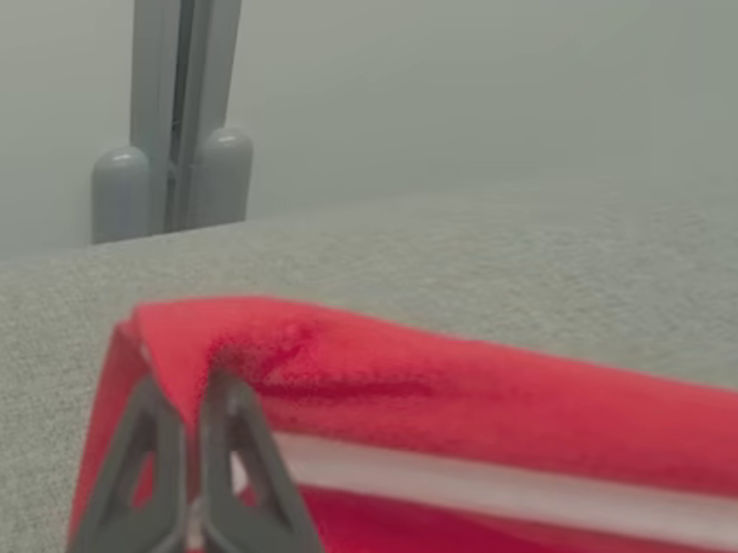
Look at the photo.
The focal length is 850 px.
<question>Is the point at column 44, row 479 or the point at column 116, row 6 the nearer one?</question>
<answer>When the point at column 44, row 479 and the point at column 116, row 6 are compared by distance to the camera, the closer is the point at column 44, row 479.</answer>
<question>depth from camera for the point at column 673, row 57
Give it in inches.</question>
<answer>The point at column 673, row 57 has a depth from the camera of 26.7 inches.</answer>
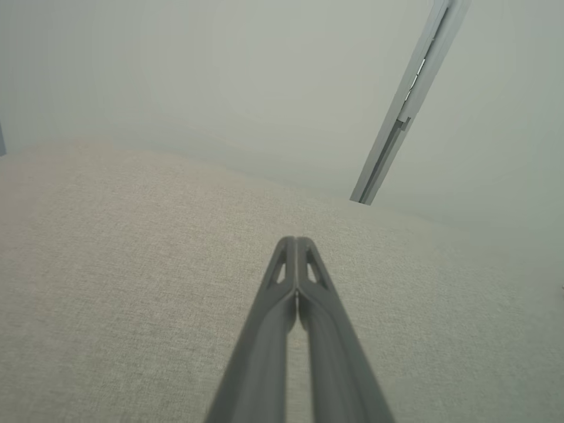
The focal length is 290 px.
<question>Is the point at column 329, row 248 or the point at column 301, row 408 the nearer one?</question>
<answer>When the point at column 329, row 248 and the point at column 301, row 408 are compared by distance to the camera, the closer is the point at column 301, row 408.</answer>
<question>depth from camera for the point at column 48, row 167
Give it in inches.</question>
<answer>The point at column 48, row 167 has a depth from the camera of 13.7 inches.</answer>
